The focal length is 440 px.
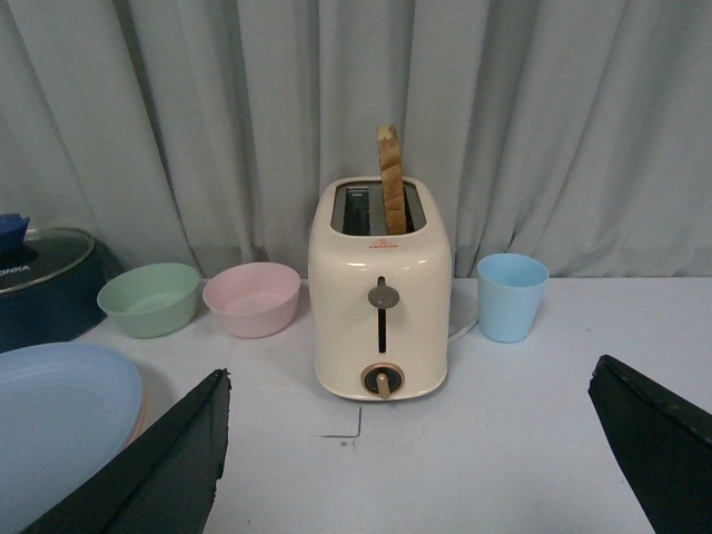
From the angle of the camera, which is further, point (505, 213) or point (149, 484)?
point (505, 213)

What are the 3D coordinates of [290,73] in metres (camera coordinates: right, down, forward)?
(-0.069, -0.209, 0.464)

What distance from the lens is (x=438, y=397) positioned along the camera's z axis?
0.440m

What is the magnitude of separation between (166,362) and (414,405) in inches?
11.03

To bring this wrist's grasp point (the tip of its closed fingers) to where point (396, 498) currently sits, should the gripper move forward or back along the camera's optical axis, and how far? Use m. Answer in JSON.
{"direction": "forward", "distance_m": 0.248}

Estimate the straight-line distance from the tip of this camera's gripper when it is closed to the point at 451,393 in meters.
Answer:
0.368

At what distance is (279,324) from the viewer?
20.73 inches

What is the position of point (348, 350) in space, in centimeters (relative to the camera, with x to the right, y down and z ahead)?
(-0.7, 7.0, 39.4)

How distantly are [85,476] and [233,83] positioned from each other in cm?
40.8

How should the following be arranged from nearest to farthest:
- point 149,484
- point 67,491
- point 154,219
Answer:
point 149,484 < point 67,491 < point 154,219

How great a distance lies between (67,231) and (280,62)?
0.367m

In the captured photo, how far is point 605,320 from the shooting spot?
53.9 centimetres

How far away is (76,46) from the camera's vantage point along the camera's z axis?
1.499 feet

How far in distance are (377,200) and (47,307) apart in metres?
0.390

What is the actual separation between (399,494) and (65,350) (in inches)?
14.43

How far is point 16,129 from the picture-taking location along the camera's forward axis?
0.517m

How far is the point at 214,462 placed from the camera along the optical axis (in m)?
0.089

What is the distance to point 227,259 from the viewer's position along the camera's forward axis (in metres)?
0.623

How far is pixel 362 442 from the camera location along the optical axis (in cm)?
39.5

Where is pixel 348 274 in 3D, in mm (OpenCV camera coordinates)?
(-7, 2, 362)

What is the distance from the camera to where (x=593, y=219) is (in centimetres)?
56.0

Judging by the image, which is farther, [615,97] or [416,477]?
[615,97]

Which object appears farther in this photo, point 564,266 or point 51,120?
point 564,266

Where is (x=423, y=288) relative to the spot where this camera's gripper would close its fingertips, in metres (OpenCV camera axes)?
(0.047, -0.009, 0.265)

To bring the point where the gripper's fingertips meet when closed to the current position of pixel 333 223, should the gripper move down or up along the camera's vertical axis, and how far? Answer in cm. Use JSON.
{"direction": "up", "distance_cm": 6.9}

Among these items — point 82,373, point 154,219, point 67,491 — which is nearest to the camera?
point 67,491

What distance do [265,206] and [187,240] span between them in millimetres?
134
